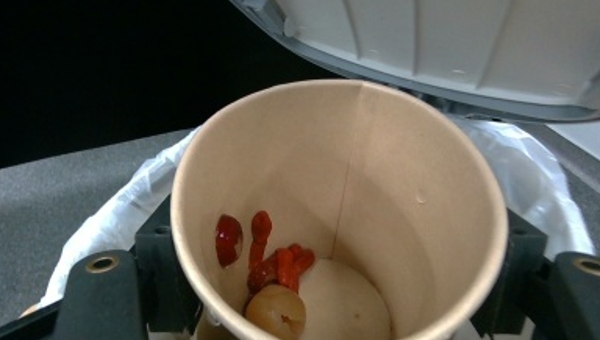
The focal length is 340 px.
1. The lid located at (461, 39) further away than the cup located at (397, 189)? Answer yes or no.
Yes
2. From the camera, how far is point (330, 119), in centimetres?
11.4
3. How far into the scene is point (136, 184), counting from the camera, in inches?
6.3
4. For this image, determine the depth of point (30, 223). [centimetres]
123.0
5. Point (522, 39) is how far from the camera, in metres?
0.128
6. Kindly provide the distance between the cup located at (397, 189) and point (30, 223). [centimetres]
153.8
